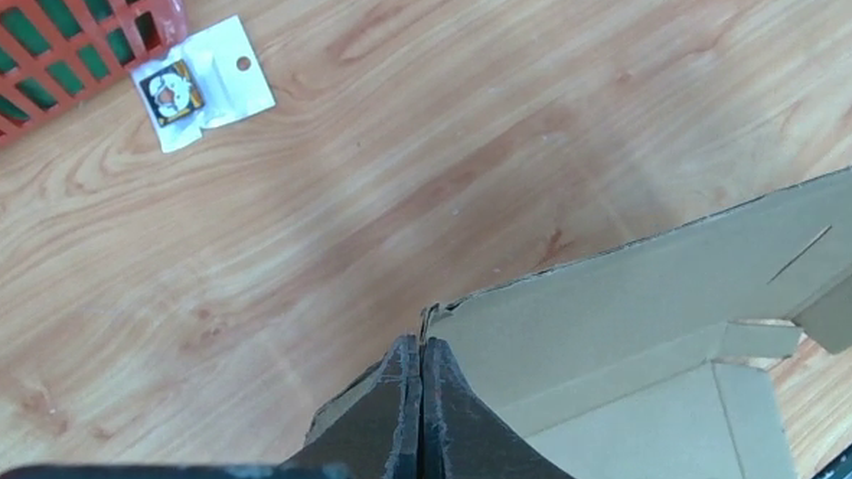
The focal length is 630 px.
Q1. Find the depth of the small packet near (202, 85).
A1. 12.9 in.

Q2. How much left-right adjustment before the fingers are lined up with the small packet near (202, 85)?
A2. 4.7 in left.

